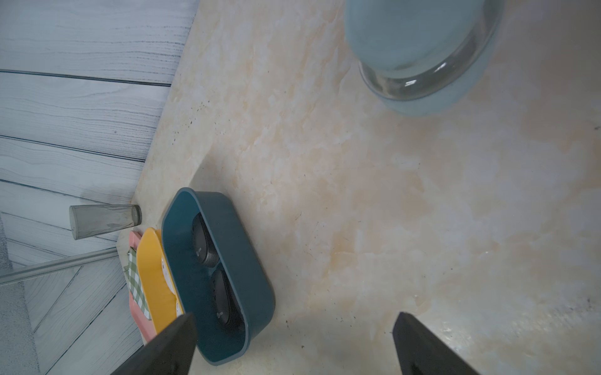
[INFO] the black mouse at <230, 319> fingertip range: 0.294m
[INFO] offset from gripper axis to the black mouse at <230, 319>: left: 0.107m, then down: 0.225m
